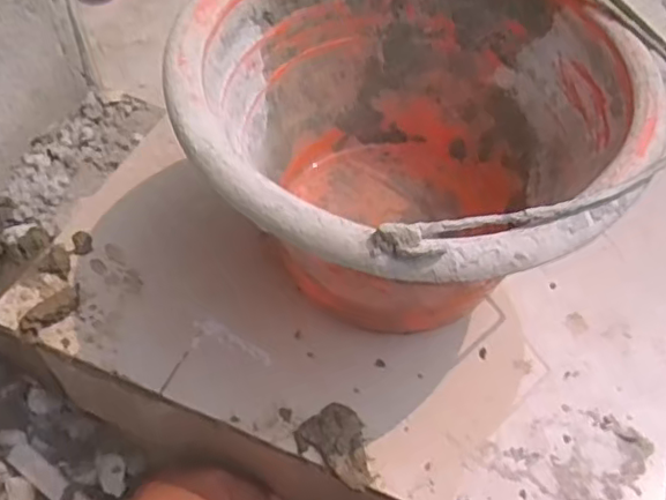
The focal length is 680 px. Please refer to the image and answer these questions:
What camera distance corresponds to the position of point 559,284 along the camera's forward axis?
1.527 feet

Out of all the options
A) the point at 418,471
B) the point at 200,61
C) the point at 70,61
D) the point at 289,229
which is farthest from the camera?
the point at 70,61

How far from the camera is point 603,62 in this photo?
38.3cm

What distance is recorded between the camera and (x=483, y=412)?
0.415 meters

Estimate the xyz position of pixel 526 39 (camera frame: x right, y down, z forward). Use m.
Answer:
(0.123, -0.134, 0.425)

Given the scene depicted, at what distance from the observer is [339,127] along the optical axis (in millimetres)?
500

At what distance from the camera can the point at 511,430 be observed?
0.408 meters

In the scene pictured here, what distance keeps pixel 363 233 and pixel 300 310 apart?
0.172 metres

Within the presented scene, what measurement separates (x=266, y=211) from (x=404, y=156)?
239 millimetres

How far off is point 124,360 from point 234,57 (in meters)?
0.197

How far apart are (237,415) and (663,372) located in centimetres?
27.4

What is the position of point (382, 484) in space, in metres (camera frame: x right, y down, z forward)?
(0.029, 0.135, 0.392)

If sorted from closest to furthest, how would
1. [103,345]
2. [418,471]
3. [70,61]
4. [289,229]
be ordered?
1. [289,229]
2. [418,471]
3. [103,345]
4. [70,61]

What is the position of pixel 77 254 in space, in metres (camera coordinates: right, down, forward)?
(-0.171, 0.003, 0.473)

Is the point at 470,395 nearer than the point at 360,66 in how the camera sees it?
Yes

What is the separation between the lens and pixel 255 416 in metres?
0.414

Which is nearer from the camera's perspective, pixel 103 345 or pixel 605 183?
pixel 605 183

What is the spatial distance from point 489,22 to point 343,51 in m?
0.098

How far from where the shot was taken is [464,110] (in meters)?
0.478

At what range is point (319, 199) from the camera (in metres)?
0.498

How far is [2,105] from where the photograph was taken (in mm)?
473

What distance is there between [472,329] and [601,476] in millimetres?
117

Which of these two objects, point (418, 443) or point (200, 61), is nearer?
point (200, 61)
